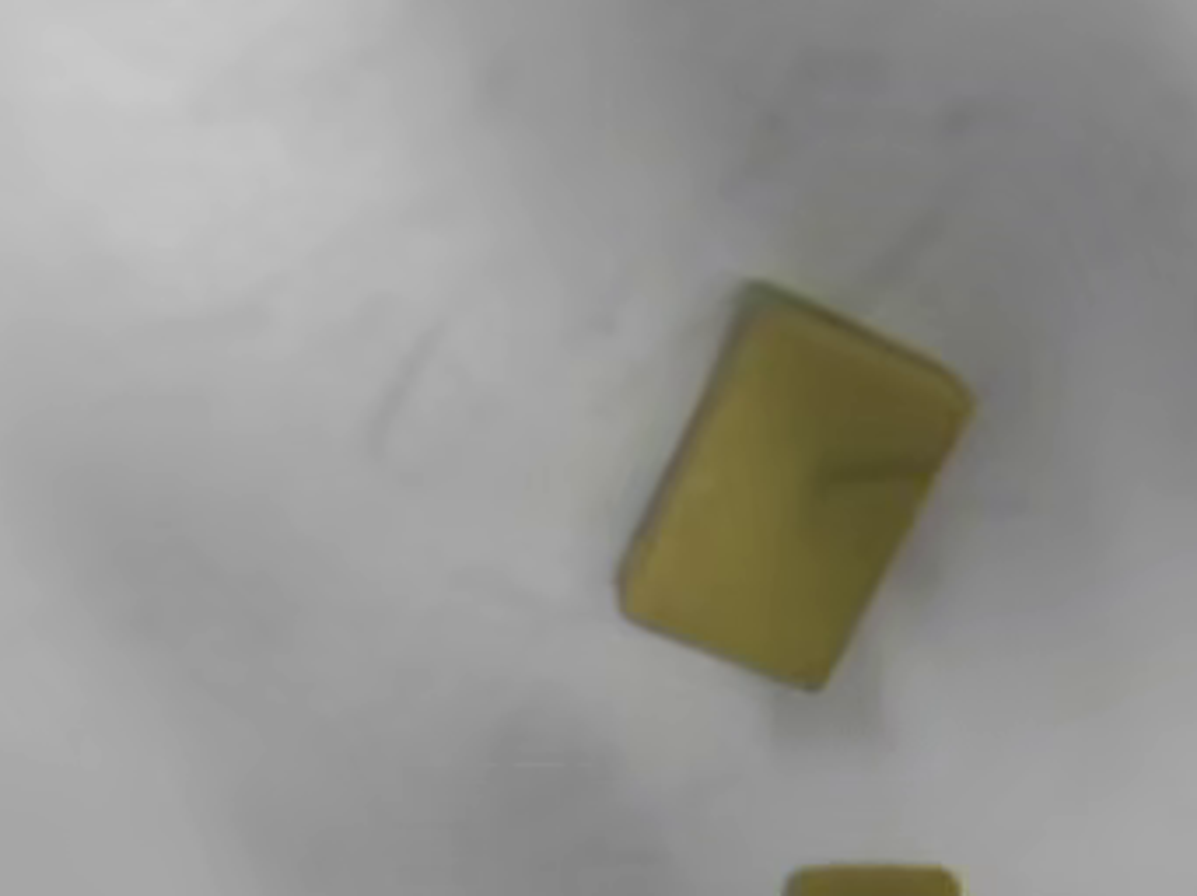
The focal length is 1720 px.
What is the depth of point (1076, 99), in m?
0.152
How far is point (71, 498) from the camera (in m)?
0.152
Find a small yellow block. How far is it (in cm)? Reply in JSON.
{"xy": [796, 488], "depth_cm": 14.9}
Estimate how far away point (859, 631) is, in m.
0.170
